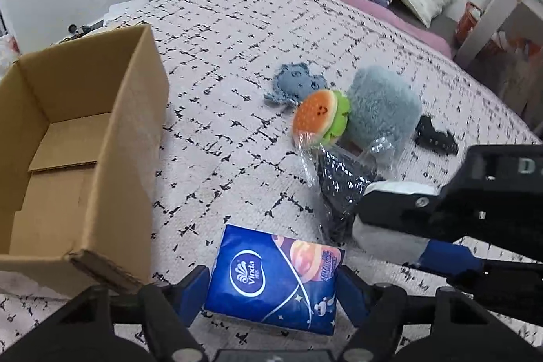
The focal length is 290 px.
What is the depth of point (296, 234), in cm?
21.4
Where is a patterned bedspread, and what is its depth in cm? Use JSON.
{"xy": [229, 165], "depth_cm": 24.2}
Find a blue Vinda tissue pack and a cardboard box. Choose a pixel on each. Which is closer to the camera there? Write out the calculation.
Blue Vinda tissue pack: pixel (266, 278), depth: about 13.9 cm
Cardboard box: pixel (61, 149), depth: about 23.2 cm
Comparison: 13.9 < 23.2
Answer: blue Vinda tissue pack
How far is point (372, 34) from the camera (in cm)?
39.7
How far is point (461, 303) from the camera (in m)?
0.077
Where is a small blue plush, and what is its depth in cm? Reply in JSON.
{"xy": [294, 83], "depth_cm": 29.0}
